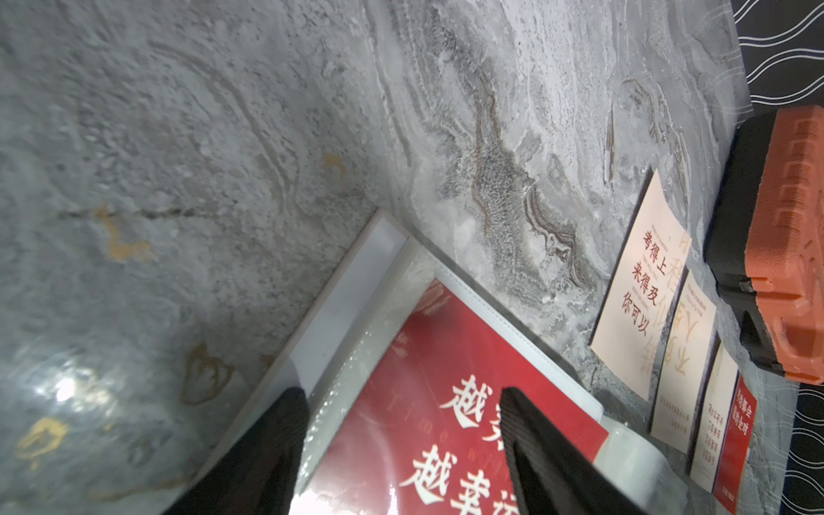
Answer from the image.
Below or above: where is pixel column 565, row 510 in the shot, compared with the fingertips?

Below

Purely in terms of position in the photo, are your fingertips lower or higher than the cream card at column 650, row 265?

Lower

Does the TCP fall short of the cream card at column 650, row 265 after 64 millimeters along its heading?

Yep

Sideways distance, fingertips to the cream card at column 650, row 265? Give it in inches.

7.8 inches right

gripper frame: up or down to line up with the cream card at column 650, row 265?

Down

